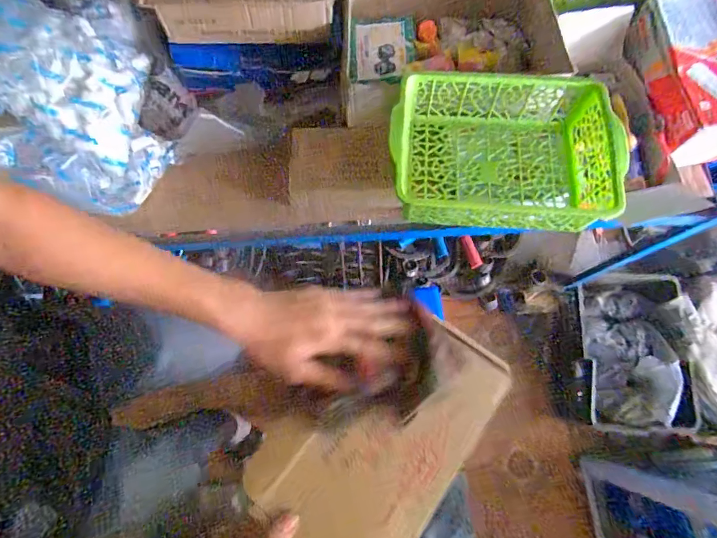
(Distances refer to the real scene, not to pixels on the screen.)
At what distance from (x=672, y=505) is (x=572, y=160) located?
85.4cm

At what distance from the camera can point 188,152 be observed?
735mm

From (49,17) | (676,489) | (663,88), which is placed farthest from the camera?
(676,489)

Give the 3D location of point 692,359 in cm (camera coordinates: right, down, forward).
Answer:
(89.5, 24.2, 107.8)

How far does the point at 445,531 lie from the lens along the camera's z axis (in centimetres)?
97.2

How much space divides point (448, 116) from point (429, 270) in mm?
620

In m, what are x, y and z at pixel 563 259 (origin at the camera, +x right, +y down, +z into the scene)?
(0.613, -0.028, 1.203)

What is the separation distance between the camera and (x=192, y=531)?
1.206ft

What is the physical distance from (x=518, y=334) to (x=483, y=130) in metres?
0.772

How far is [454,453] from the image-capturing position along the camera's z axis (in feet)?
1.308

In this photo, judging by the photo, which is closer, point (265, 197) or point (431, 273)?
point (265, 197)

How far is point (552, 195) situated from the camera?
596 mm

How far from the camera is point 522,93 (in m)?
0.589

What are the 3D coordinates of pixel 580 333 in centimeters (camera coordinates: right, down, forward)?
(63.1, 18.2, 114.3)

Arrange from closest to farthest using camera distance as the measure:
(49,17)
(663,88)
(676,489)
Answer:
(49,17), (663,88), (676,489)

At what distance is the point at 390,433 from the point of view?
0.395m

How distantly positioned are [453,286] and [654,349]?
57.5 centimetres

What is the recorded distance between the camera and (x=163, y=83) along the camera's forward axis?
68.8 centimetres

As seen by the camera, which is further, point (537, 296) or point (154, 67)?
point (537, 296)

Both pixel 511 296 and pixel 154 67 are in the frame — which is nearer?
pixel 154 67

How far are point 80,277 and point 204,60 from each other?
1.534 ft

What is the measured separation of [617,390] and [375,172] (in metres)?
0.987

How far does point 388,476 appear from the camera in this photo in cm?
38.5
